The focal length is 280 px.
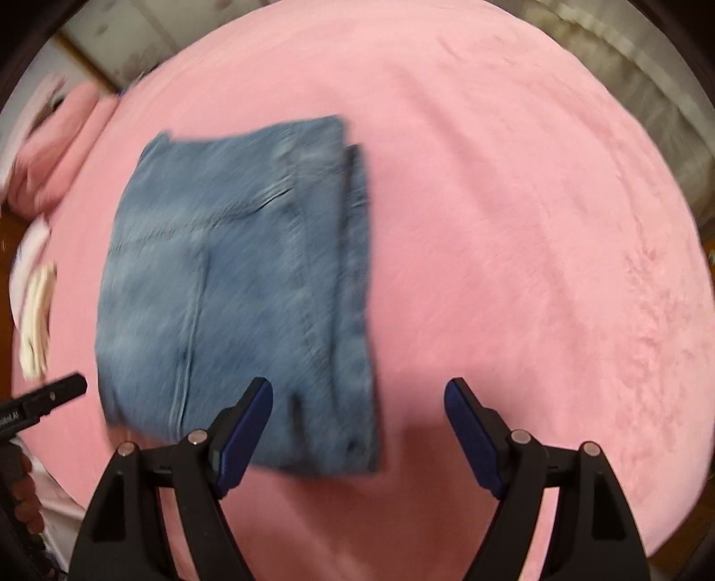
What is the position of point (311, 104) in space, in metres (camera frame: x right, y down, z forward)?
(-0.049, -0.230, 0.251)

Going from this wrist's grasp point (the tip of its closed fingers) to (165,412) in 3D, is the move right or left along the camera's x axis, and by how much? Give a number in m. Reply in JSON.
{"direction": "left", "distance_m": 0.142}

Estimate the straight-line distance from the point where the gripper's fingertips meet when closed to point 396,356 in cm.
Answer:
5.0

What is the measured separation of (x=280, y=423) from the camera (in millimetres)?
153

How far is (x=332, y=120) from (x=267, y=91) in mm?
198

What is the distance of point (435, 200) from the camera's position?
0.190 m

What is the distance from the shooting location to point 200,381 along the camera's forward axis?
0.542 ft

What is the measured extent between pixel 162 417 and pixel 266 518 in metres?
0.108

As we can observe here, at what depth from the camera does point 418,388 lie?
0.538 ft

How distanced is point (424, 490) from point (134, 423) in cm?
23.3

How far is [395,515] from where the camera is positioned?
0.465 ft

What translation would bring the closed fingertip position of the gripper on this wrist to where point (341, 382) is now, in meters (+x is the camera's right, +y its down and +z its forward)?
(-0.009, 0.009, 0.028)

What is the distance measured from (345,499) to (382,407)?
0.070m

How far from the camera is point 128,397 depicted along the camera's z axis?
6.54 inches

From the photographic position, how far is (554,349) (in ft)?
0.494

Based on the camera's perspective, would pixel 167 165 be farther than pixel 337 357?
Yes

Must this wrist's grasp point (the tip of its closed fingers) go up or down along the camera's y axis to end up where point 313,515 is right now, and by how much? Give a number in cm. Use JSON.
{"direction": "down", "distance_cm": 11.0}

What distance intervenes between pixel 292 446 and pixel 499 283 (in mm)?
171

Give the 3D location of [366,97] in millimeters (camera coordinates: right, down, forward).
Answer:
(13, -227, 237)

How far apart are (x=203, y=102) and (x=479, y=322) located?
1.719 feet

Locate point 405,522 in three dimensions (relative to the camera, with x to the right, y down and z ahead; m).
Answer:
(0.034, 0.144, 0.139)

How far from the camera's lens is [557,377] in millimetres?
146

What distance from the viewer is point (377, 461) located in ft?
0.499

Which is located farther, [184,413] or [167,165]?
[167,165]

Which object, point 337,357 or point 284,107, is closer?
point 337,357
